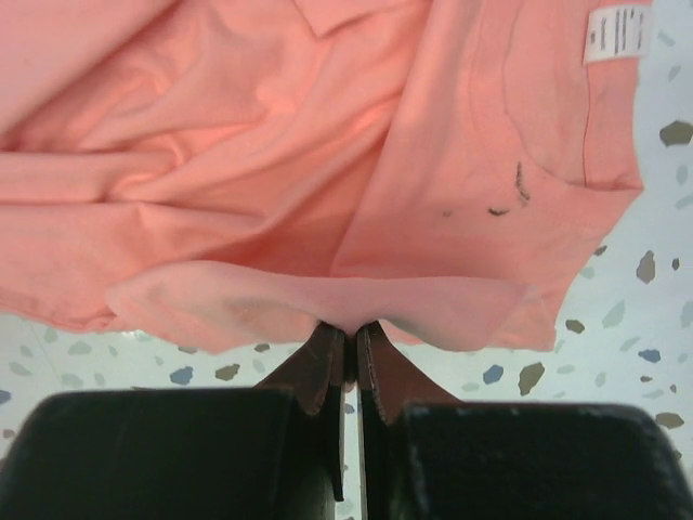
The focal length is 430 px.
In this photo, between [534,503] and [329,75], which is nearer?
[534,503]

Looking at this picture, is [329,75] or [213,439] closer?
[213,439]

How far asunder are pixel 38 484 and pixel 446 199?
0.765 ft

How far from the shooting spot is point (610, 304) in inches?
10.68

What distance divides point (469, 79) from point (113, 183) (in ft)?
0.675

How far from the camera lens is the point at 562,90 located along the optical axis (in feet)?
0.750

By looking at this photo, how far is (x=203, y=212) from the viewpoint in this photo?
24.6 centimetres

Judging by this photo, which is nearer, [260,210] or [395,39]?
[395,39]

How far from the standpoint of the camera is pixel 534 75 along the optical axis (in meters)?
0.225

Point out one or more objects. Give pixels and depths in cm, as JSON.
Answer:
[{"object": "white label", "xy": [616, 33], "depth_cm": 22.4}]

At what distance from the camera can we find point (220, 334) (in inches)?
8.06

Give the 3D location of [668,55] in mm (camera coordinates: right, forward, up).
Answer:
(170, 228, 114)

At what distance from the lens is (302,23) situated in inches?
8.89

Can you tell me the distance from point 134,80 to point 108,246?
0.094m

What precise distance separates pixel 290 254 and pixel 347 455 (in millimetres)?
156

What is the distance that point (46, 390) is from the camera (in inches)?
11.65

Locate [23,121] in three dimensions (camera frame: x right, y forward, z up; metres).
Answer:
(-0.180, 0.228, 0.079)

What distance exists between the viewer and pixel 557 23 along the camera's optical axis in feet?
0.723
